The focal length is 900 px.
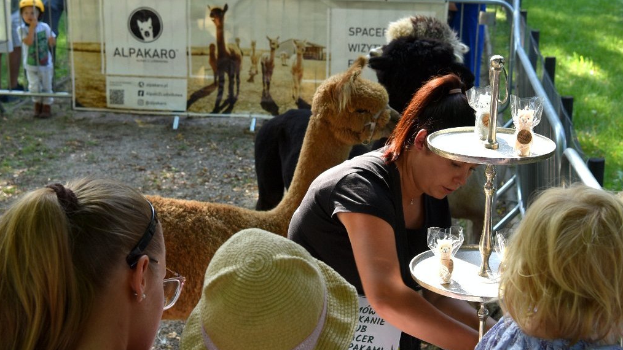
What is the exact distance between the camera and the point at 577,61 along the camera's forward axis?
11.7 m

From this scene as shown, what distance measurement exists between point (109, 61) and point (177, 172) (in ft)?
6.06

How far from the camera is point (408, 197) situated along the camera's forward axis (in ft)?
9.75

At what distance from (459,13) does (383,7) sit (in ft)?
2.60

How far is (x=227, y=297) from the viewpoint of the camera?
5.22 ft

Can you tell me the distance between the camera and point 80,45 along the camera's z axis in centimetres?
902

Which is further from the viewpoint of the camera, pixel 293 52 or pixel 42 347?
pixel 293 52

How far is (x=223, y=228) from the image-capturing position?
3.69 m

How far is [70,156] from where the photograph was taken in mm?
8196

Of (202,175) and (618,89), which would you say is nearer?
(202,175)

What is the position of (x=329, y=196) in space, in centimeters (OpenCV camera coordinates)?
(5, 7, 284)

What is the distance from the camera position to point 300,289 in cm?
161

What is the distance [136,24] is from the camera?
880 centimetres

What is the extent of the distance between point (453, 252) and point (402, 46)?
2.10m

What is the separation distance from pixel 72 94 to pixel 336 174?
6893mm

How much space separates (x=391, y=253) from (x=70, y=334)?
1.26 metres

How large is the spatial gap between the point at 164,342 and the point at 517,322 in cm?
333

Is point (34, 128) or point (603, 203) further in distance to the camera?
point (34, 128)

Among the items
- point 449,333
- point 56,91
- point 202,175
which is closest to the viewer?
point 449,333

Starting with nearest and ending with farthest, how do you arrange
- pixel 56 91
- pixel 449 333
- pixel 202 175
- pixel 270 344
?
pixel 270 344
pixel 449 333
pixel 202 175
pixel 56 91

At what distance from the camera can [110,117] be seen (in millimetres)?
9452

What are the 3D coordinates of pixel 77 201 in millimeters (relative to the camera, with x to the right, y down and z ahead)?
(-448, 50, 1719)

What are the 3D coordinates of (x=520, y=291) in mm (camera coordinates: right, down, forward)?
(418, 234, 1817)
